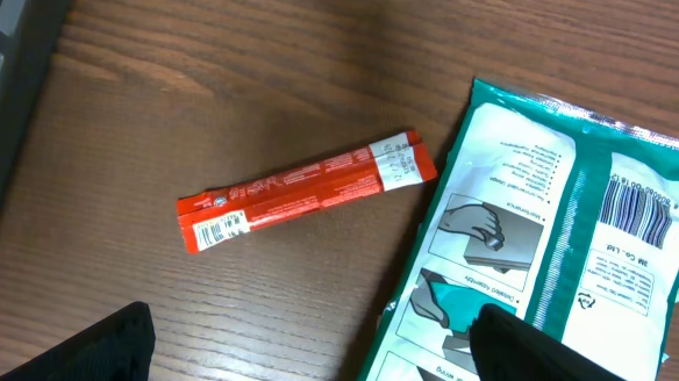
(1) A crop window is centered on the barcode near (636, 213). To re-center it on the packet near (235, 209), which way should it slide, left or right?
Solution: left
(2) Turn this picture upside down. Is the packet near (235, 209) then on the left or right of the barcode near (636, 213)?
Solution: right
